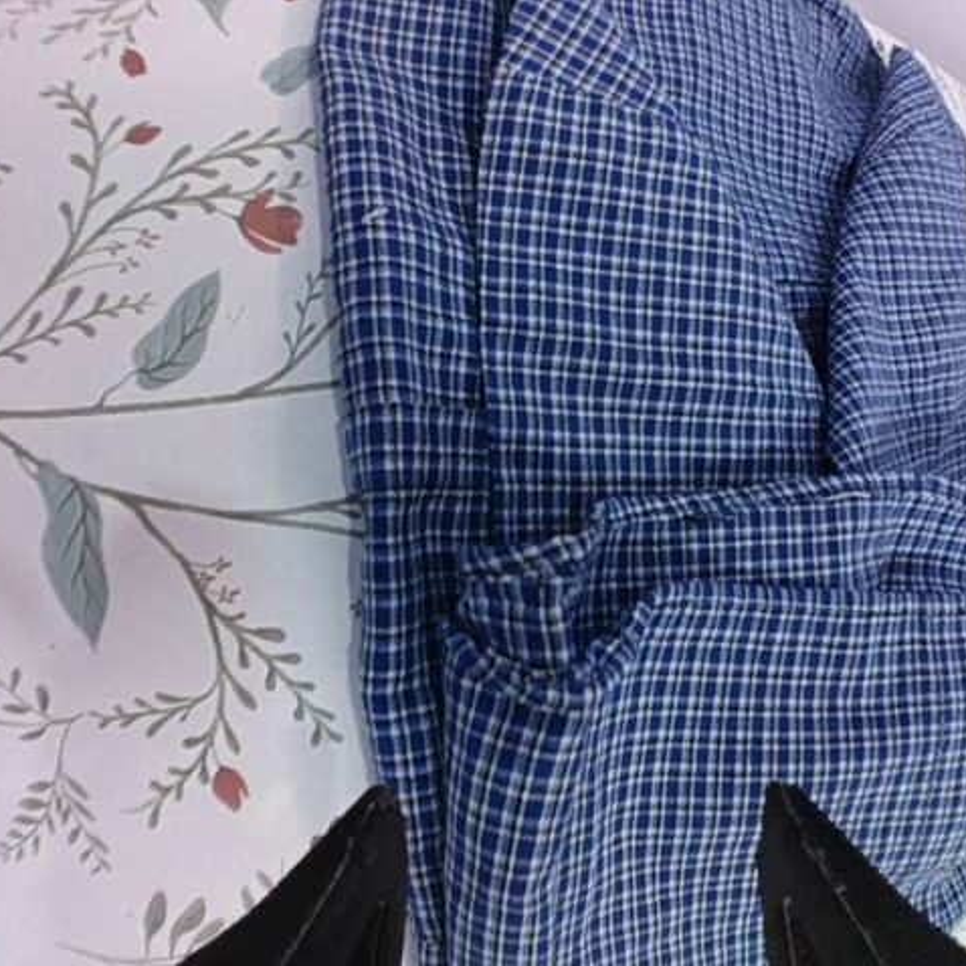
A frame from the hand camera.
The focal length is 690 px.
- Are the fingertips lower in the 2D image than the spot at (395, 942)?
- no
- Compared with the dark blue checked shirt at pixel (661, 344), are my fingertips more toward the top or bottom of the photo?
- bottom
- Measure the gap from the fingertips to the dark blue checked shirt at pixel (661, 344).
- 4.7 in
